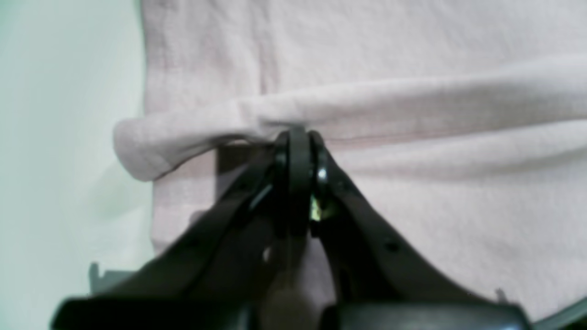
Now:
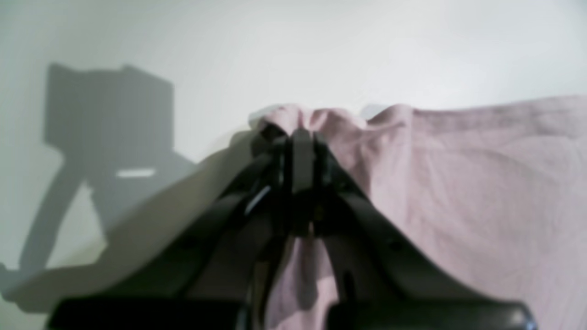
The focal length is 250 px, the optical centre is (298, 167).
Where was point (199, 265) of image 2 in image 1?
on the gripper
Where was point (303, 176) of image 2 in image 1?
moved
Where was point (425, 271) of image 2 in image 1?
on the gripper
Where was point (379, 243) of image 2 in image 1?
on the gripper
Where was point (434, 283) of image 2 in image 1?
on the gripper
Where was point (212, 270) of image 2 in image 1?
on the gripper
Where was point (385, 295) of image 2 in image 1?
on the gripper
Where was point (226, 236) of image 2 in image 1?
on the gripper
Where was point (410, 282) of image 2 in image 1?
on the gripper
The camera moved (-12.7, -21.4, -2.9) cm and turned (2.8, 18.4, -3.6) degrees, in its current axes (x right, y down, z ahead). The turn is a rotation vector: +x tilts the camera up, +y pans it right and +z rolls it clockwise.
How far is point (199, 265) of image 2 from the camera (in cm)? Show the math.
Same point in image 1: it moves with the camera, so can't triangulate
Estimated depth ≈ 5.7 cm
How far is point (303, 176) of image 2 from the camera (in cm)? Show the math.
Same point in image 1: it moved, so can't triangulate
Estimated depth ≈ 9.6 cm
